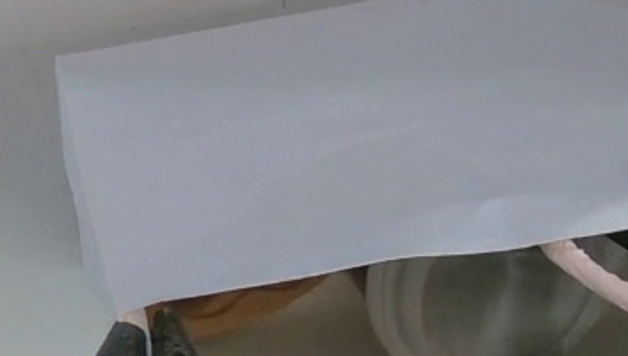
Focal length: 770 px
Say the depth of the spot at (466, 296).
roughly 25 cm

Give me the range from the camera to the spot at (43, 77).
roughly 39 cm

Estimate how far from the lens the spot at (502, 335) is.
roughly 25 cm

